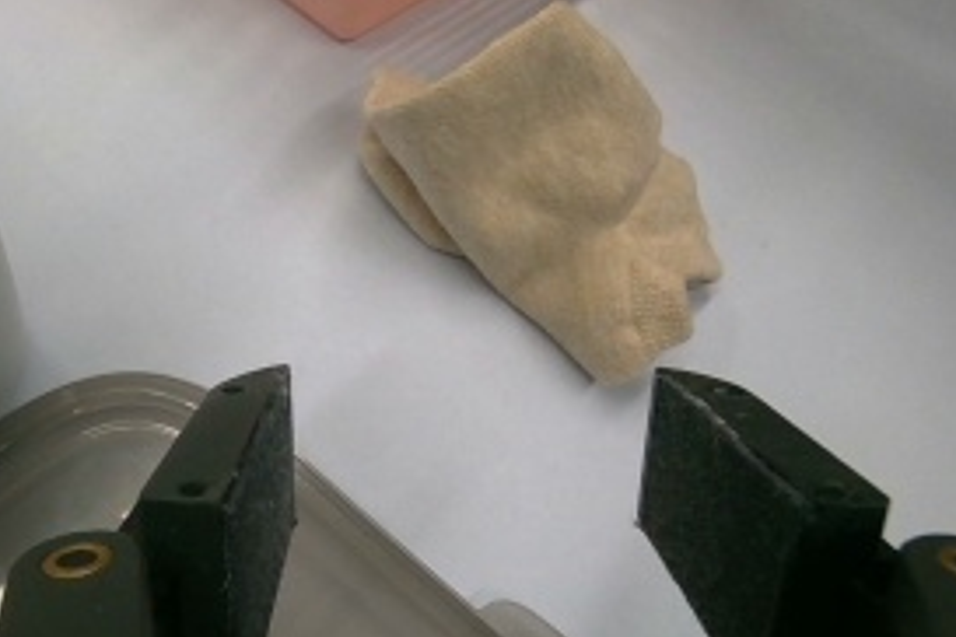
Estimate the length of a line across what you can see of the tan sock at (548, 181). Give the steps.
Physical size ~ 8.0 cm
Opposite edges: (456, 70), (682, 342)
Size in the image = sqrt((682 - 456)**2 + (342 - 70)**2) = 354 px
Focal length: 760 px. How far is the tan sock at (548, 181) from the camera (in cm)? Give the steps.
Distance = focal length * physical size / size in the image = 760 * 8.0 / 354 = 17.2 cm
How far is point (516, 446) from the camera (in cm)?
17.7
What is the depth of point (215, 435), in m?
0.085
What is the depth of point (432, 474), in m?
0.170
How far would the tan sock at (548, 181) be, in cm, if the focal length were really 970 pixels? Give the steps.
Distance = focal length * physical size / size in the image = 970 * 8.0 / 354 = 21.9 cm
